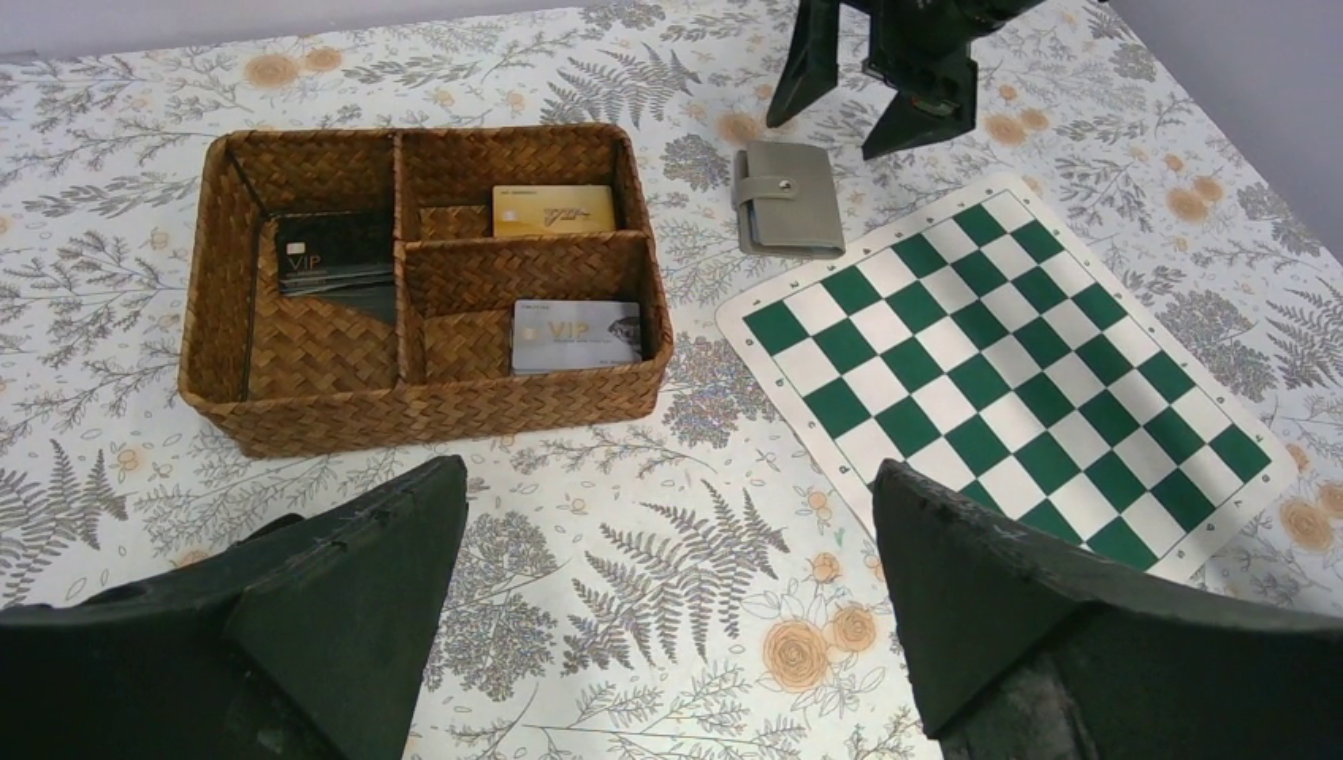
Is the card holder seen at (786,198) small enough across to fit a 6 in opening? Yes.
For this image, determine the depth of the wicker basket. Roughly 14.4 in.
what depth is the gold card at Roughly 19.2 in.
